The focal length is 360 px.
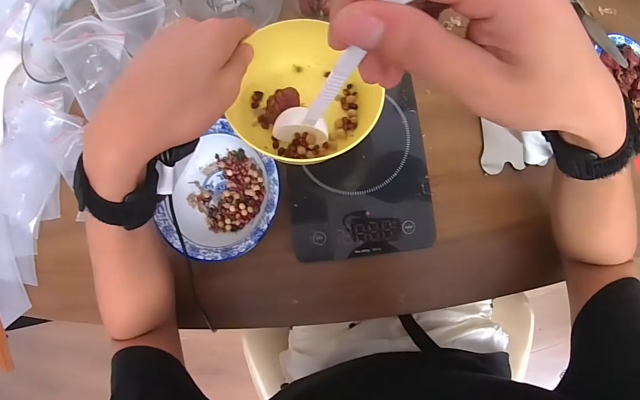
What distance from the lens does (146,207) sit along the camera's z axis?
0.730 feet

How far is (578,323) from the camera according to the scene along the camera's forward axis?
0.246 meters

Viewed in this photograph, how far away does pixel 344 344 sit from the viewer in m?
0.461

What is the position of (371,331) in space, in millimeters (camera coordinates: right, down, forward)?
(70, 186, 472)

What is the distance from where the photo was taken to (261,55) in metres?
0.282

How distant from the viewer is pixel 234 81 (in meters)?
0.218

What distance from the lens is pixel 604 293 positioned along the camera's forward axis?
9.06 inches

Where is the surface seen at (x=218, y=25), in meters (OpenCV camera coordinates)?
(-0.065, -0.107, 0.195)

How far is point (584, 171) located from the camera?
159mm

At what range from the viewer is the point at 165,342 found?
1.006 ft

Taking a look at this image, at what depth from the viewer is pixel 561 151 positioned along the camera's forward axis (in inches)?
6.56

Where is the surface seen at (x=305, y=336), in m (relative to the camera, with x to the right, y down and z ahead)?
(-0.025, 0.204, 0.503)
